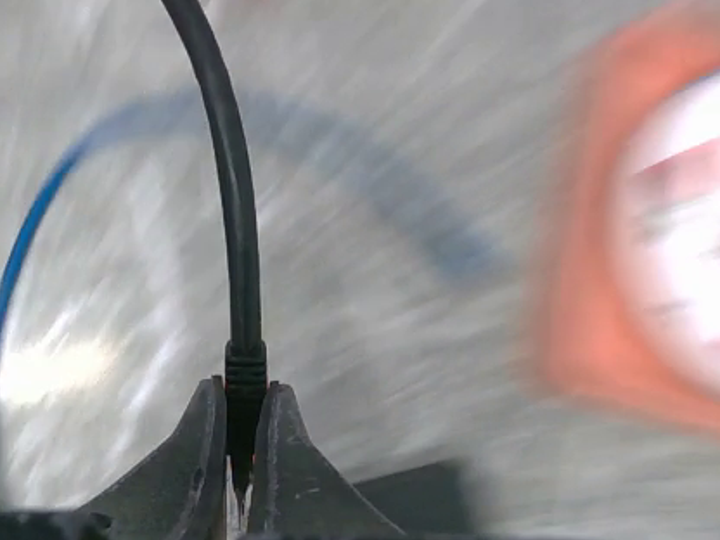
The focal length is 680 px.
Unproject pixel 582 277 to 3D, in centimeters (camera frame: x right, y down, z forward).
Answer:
(12.1, 0.5, 38.7)

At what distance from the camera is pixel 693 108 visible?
0.417 meters

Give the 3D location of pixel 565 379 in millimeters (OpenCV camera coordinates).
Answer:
(113, 62, 388)

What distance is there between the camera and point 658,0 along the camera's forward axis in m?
0.461

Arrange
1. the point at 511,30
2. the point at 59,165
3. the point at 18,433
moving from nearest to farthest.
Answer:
the point at 18,433
the point at 59,165
the point at 511,30

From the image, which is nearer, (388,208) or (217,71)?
(217,71)

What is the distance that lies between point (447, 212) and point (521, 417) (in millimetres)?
125

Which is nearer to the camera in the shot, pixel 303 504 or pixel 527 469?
pixel 303 504

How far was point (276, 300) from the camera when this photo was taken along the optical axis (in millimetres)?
364

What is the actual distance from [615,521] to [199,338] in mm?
261

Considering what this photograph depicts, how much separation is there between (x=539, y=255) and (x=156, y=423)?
238 millimetres

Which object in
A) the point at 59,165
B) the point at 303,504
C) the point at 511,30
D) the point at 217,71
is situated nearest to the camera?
the point at 303,504

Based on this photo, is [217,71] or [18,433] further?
[18,433]

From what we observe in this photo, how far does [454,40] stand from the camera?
0.417 meters

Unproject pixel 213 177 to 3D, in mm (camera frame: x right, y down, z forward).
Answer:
(-79, -50, 364)

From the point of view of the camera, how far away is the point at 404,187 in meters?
0.394

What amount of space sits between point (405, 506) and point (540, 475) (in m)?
0.083

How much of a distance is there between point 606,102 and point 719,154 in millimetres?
72

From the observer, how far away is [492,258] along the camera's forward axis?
15.86 inches

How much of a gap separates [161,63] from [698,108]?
1.003 ft

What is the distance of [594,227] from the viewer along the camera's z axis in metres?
0.391

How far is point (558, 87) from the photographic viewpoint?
0.432 metres

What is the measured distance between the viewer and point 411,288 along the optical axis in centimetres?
38.6
